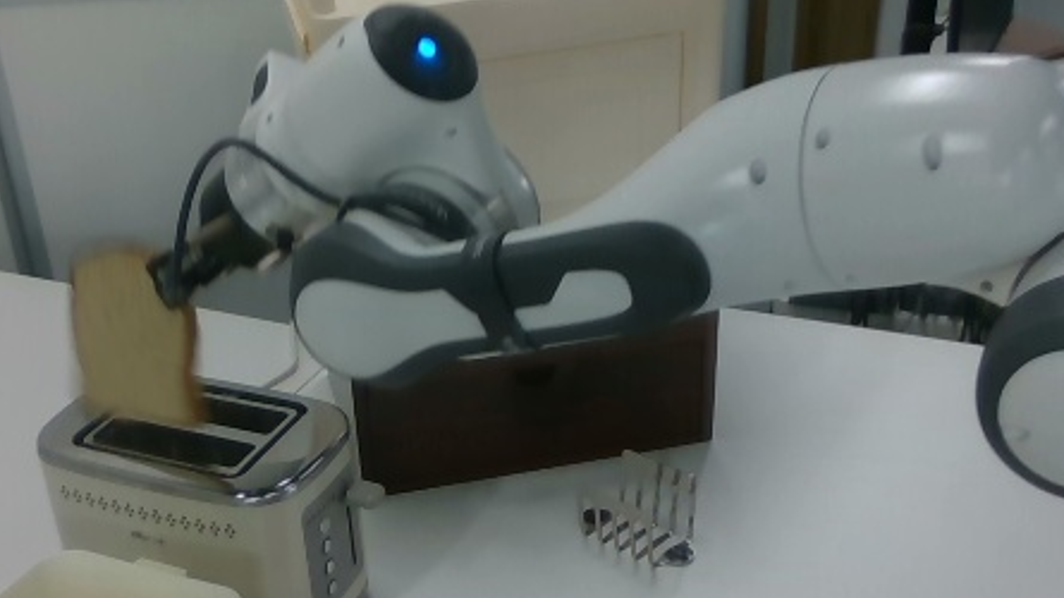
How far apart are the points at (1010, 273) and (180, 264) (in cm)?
54.3
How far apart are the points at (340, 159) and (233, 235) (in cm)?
13.7
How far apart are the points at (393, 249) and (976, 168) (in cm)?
30.4
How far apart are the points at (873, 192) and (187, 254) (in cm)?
49.6
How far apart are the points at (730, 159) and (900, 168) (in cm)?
8.2
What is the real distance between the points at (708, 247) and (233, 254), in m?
0.380
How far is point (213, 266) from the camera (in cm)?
103.0
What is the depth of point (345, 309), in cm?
80.8
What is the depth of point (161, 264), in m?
1.006
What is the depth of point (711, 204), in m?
0.703
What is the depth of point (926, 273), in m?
0.686
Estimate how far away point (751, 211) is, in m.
0.697
